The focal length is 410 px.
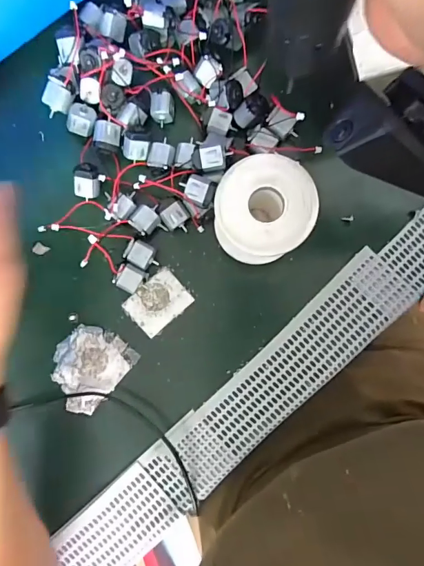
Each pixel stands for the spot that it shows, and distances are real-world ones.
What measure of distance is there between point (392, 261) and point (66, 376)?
0.877ft

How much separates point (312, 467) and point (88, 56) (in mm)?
308

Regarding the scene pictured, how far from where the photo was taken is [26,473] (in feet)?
1.124

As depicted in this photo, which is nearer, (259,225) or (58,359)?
(259,225)

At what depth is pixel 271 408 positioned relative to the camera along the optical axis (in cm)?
31.3

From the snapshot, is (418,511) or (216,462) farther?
(216,462)

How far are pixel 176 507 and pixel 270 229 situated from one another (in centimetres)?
22.1

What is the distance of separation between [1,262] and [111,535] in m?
0.224

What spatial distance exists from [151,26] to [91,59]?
0.049 m

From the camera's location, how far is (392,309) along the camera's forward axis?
0.310 meters

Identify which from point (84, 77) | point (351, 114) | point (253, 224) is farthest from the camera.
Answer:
point (84, 77)

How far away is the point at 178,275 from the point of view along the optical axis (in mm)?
321

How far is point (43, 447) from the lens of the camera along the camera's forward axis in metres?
0.360

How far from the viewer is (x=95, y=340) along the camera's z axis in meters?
0.315

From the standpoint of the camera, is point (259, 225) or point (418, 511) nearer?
point (418, 511)

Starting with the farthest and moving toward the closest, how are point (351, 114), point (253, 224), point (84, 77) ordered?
point (84, 77) > point (253, 224) > point (351, 114)

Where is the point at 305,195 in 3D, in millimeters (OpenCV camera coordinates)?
(58, -54, 256)

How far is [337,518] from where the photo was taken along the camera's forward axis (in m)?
0.197

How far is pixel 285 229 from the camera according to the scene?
0.255m

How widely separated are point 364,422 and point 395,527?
0.529 ft

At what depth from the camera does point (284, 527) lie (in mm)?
209

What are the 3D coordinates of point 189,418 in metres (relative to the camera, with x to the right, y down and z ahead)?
(-0.018, 0.105, 0.315)

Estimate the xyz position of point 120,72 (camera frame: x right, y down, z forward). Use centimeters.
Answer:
(-6.7, -15.3, 29.5)
